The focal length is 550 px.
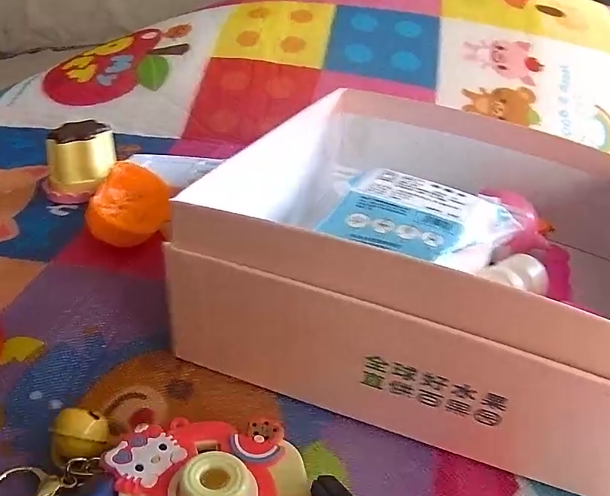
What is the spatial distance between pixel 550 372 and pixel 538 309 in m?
0.020

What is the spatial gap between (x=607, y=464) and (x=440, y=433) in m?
0.060

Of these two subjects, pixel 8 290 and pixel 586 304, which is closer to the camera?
pixel 8 290

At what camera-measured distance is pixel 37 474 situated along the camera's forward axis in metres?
0.158

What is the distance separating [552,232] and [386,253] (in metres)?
0.207

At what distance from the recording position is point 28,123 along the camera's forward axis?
1.474ft

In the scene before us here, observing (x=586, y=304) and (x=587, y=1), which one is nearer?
(x=586, y=304)

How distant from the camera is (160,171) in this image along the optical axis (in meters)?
0.335

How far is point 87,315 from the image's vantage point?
0.235m

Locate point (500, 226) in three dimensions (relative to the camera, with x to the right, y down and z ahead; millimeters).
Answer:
(93, -13, 258)

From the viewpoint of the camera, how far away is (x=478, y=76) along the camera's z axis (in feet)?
1.510

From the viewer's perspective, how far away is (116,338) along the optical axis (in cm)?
22.2

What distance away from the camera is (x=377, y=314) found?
16.7 cm

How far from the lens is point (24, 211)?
324 millimetres

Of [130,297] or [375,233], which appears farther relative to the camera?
[130,297]

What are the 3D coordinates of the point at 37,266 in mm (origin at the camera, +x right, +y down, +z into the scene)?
(-138, 6, 269)

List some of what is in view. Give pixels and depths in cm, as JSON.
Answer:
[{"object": "open pink cardboard box", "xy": [445, 370], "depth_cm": 16.7}, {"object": "gold bell", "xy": [78, 432], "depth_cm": 16.8}, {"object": "blue packet", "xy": [411, 208], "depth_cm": 23.6}]

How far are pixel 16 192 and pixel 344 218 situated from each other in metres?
0.244
